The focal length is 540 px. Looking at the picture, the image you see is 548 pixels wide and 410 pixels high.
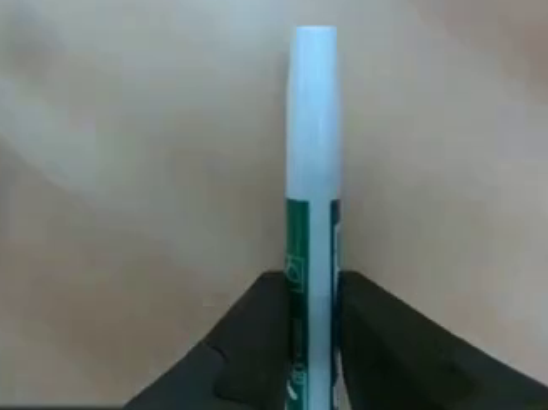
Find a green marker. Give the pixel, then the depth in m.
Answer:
(310,210), 0.103 m

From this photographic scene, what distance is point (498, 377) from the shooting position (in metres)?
0.065

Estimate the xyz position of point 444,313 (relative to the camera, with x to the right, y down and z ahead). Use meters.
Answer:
(0.036, 0.023, 0.116)

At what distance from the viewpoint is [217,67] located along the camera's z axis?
107 mm

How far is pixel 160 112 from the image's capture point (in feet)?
0.353

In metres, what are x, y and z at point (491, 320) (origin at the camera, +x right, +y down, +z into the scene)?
(0.046, 0.025, 0.117)

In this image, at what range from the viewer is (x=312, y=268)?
0.336ft

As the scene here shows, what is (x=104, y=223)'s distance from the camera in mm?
110

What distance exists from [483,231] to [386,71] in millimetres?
39

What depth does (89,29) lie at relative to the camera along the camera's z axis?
105mm

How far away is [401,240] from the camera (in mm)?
114

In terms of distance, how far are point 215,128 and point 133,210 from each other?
24 mm

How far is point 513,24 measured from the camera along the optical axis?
0.110 m

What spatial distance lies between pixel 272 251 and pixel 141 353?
35 mm
